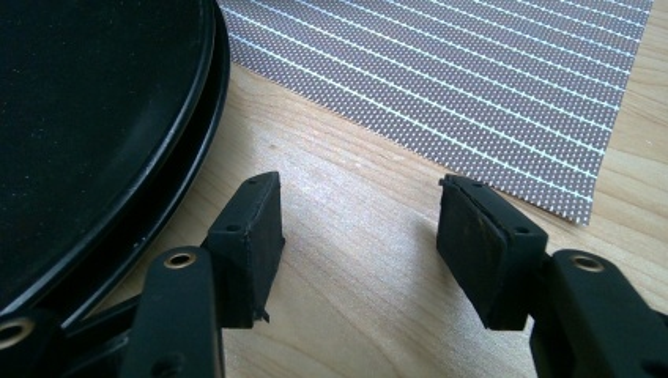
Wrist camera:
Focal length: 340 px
### How far is the spot at (388, 68) from me, looking through this camera? A rough figure will do. Answer in a sentence.
The spot at (388, 68) is at a depth of 15 cm.

### Which is farther out, the spot at (511, 340) or the spot at (558, 100)? Answer in a sentence.
Between the spot at (511, 340) and the spot at (558, 100), the more distant from the lens is the spot at (558, 100).

### Please compute the straight-line distance between the spot at (558, 100) and the spot at (508, 290). A rough figure will do. Answer in a sentence.
The distance of the spot at (558, 100) from the spot at (508, 290) is about 11 cm.

